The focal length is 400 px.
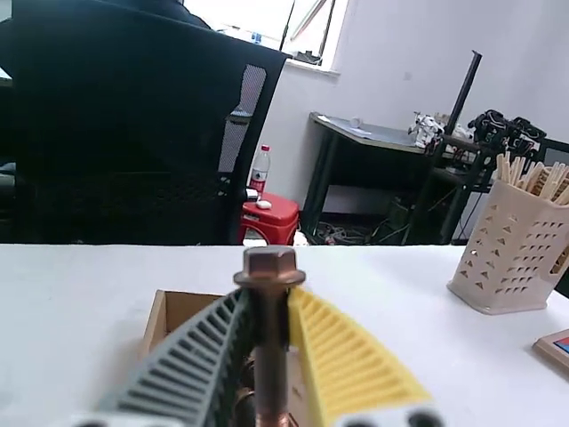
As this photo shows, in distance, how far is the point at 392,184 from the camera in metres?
2.71

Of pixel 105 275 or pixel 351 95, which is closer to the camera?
pixel 105 275

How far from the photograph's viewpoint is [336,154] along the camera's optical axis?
8.292 feet

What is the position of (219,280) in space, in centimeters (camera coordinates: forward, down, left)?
(49.1, 7.7, 7.9)

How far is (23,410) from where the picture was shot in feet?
0.91

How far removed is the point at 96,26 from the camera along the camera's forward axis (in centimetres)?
67.2

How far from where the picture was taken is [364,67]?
2487 millimetres

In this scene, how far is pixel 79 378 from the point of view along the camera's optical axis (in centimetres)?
31.6

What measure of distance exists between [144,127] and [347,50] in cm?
196.3

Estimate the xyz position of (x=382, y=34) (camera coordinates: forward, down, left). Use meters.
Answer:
(2.450, -1.114, -0.601)

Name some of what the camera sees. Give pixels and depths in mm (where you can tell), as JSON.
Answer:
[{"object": "black mesh chair", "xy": [134, 133]}, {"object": "white wall", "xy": [400, 53], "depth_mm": 2513}, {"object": "dark desk", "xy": [373, 137]}, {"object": "window", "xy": [259, 18]}]

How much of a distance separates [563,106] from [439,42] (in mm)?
1097

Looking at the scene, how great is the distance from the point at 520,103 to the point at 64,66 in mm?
2956

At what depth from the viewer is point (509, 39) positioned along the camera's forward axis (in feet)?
8.64

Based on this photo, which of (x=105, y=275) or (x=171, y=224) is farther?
(x=171, y=224)

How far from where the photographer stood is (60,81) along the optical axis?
681 millimetres

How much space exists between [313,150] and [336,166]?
181mm

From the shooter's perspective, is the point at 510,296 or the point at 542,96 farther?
the point at 542,96
